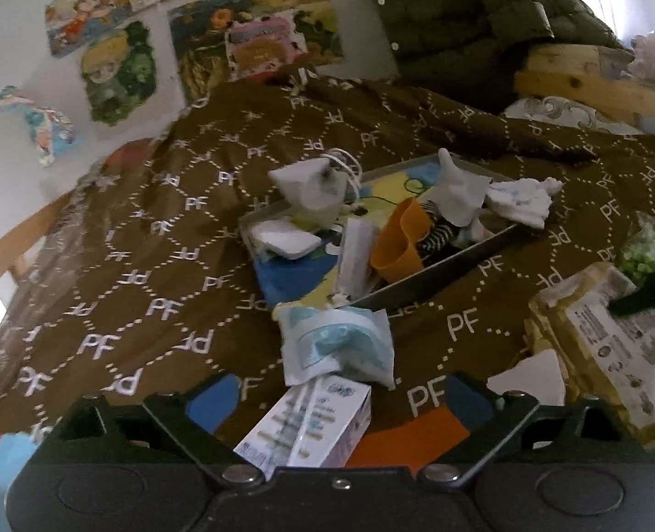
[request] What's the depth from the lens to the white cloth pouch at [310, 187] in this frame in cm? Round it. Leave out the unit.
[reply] 46
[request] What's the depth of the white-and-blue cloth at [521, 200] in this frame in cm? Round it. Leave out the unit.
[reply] 34
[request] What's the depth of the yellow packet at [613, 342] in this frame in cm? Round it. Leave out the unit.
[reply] 17
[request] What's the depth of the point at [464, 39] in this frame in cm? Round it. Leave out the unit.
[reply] 65
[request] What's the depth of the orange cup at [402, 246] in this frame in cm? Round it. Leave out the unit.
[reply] 34
